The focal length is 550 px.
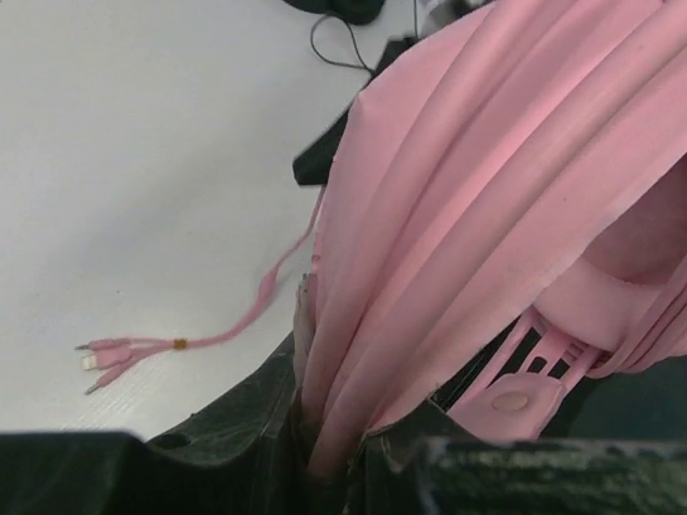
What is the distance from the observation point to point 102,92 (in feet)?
1.94

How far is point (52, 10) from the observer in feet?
1.99

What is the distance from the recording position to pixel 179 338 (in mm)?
535

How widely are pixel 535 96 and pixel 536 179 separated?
14 mm

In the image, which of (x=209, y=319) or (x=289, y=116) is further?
(x=289, y=116)

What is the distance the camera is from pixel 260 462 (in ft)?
0.22

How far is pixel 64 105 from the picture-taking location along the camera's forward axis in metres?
0.58

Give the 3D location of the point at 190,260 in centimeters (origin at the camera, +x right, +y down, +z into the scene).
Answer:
(-15.5, 0.3, 56.2)

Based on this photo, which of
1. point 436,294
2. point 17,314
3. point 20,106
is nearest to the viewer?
point 436,294

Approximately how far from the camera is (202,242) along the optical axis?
0.57 metres

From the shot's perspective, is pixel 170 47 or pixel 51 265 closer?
pixel 51 265

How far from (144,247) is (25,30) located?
0.27m

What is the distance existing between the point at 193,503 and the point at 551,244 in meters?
0.06

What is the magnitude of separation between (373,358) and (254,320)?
484mm

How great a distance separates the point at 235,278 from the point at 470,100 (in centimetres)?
49.9

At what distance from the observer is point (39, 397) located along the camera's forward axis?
487 millimetres

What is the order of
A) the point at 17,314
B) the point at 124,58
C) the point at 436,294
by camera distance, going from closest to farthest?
the point at 436,294
the point at 17,314
the point at 124,58

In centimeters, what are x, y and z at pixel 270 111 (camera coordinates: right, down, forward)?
(-8.4, -16.9, 64.1)

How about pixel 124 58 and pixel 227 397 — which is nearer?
pixel 227 397

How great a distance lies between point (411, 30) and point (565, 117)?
0.71 m

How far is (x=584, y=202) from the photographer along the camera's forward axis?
0.08 m

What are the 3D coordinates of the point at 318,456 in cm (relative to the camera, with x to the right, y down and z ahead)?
(-0.4, 3.5, 9.5)

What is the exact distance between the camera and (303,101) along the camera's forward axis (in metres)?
0.66
